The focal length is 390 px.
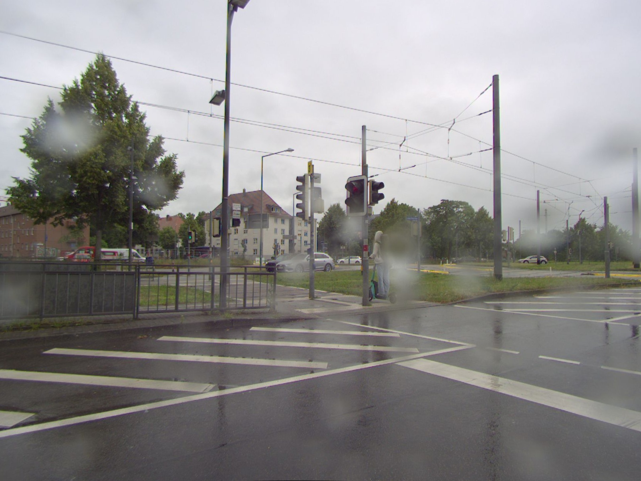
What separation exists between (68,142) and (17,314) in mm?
23953

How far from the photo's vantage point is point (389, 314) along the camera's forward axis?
34.8 ft

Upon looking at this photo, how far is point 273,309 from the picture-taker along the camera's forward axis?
846cm

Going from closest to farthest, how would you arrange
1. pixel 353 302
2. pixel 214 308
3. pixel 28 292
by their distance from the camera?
pixel 28 292 < pixel 214 308 < pixel 353 302

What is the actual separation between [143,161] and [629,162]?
36.1 m

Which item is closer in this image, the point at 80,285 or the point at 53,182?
the point at 80,285

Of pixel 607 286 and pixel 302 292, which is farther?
pixel 607 286

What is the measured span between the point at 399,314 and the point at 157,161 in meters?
24.1

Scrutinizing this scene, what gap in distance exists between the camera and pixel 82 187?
2602 centimetres

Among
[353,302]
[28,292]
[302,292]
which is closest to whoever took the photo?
[28,292]

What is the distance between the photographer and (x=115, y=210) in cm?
2882

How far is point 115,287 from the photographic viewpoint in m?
6.76

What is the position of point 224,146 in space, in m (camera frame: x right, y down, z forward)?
(-1.99, -1.86, 8.00)

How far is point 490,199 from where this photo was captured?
1718 centimetres

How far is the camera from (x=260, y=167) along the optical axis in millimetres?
33713

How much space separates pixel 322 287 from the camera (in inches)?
575

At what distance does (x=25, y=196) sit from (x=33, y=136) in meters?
4.00

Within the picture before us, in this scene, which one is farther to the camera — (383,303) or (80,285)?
(383,303)

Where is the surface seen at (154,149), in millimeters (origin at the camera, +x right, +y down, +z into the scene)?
(-12249, -6461, 28526)

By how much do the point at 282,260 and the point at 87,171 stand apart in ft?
43.3

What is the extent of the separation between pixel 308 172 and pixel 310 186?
0.41m

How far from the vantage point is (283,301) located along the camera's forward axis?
10163 millimetres

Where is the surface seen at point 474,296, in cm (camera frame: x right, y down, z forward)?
(432, 151, 1139)
